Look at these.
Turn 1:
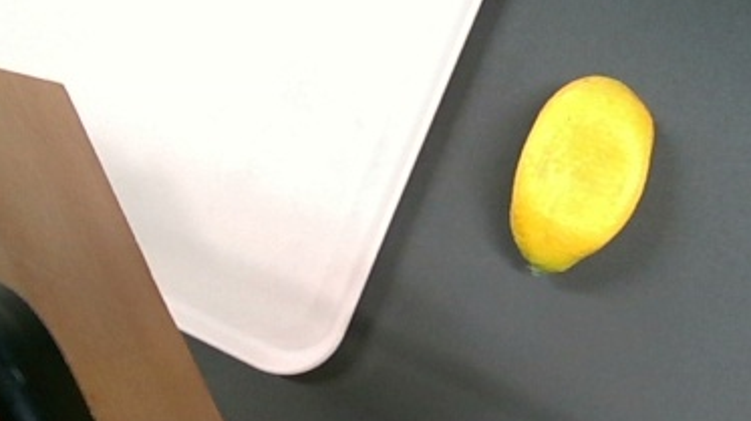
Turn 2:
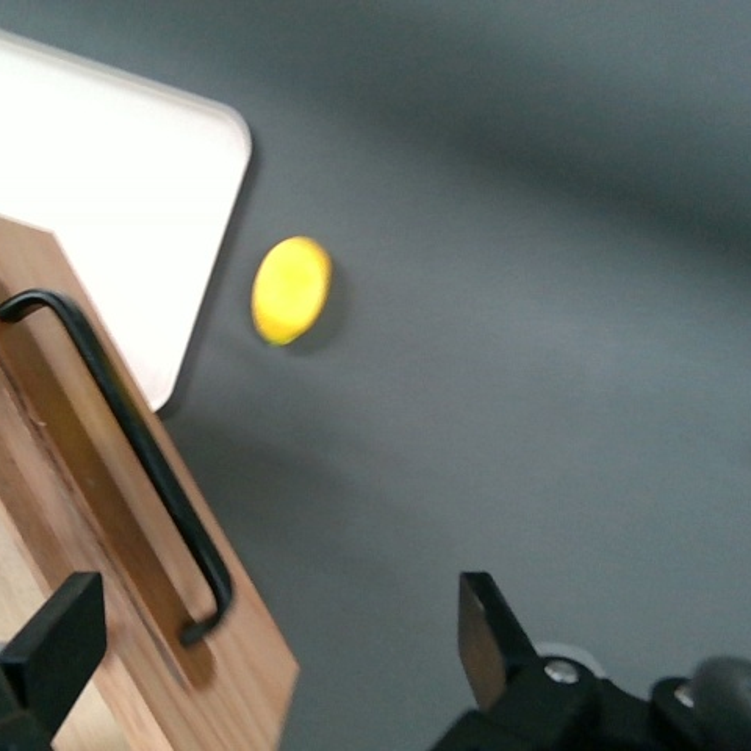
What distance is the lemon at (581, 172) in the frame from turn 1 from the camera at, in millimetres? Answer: Roughly 321 mm.
